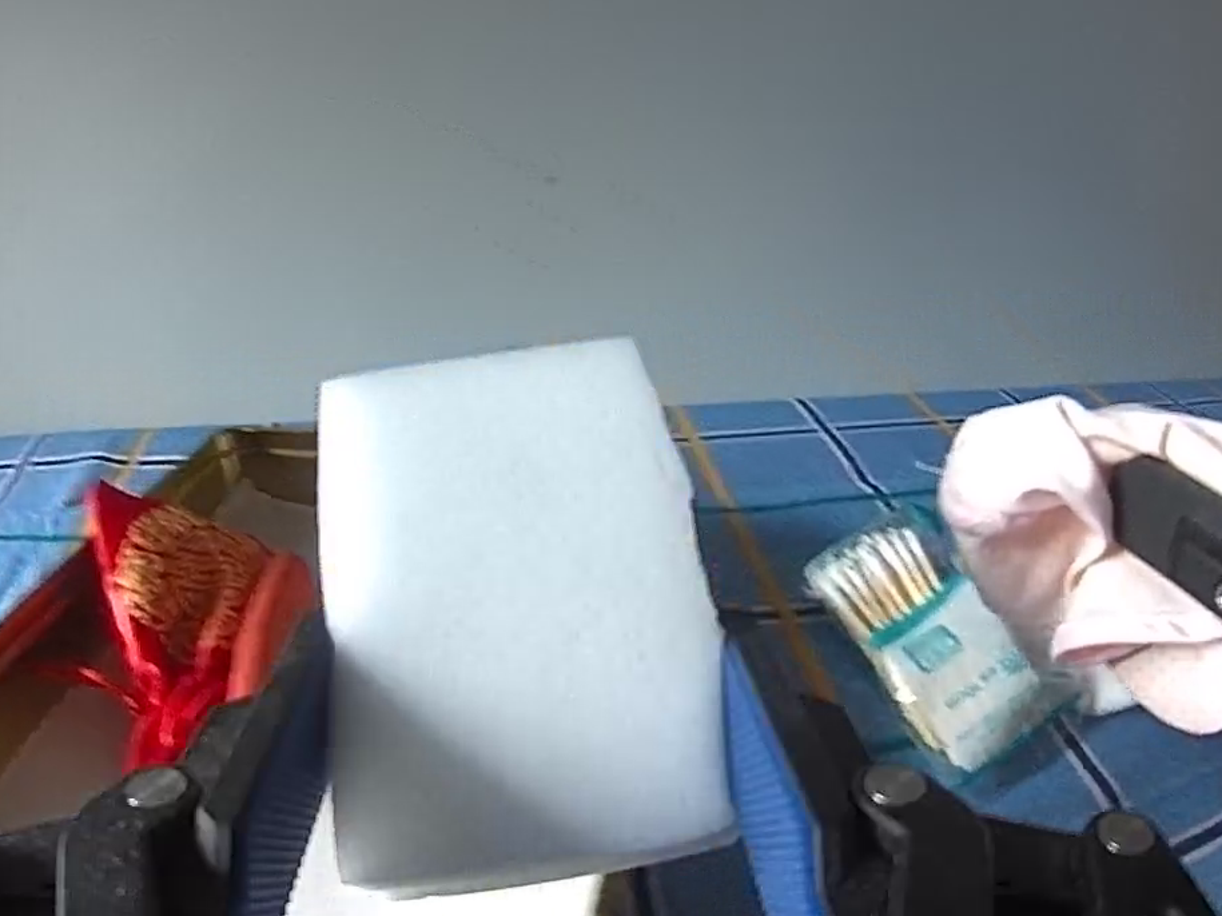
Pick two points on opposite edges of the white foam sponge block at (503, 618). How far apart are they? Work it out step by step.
True size ≈ 5.3 cm
Opposite edges: (331, 631), (711, 603)
Size in pixels = √((711 - 331)² + (631 - 603)²) = 381 px
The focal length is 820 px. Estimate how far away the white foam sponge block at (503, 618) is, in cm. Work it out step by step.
Depth = focal length · true size / size in pixels = 820 · 5.3 / 381 = 11.4 cm
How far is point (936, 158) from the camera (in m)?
0.43
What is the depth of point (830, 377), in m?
0.48
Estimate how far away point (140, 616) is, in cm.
23.2
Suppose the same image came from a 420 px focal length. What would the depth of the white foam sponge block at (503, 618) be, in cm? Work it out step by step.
Depth = focal length · true size / size in pixels = 420 · 5.3 / 381 = 5.8 cm
